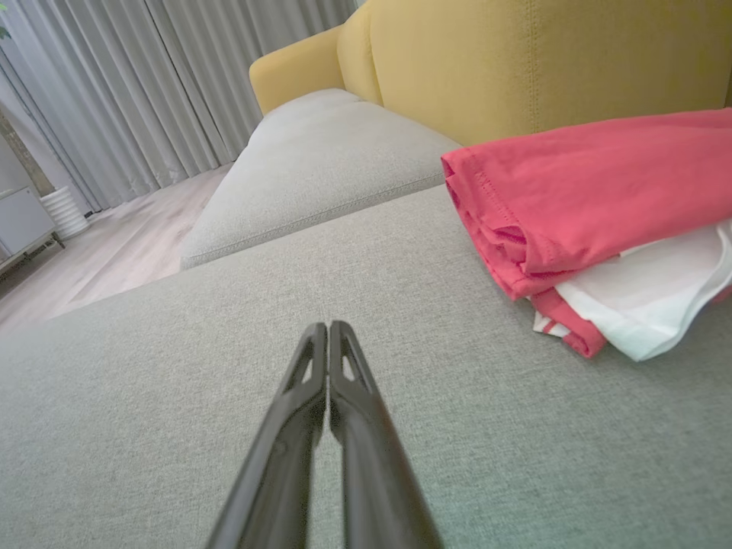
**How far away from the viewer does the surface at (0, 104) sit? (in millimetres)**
2669

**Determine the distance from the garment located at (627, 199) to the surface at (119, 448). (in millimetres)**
311

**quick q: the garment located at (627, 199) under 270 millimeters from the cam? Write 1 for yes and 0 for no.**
1

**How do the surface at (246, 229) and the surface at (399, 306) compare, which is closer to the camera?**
surface at (399, 306)

